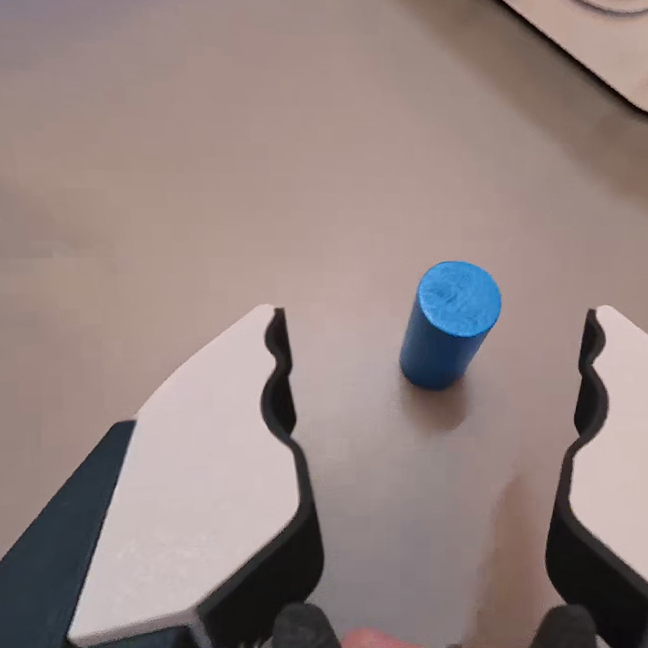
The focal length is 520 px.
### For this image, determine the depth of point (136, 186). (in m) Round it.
0.27 metres.

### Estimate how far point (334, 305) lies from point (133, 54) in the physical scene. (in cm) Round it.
18 centimetres.

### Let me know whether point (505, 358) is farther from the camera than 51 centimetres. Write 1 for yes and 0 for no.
0

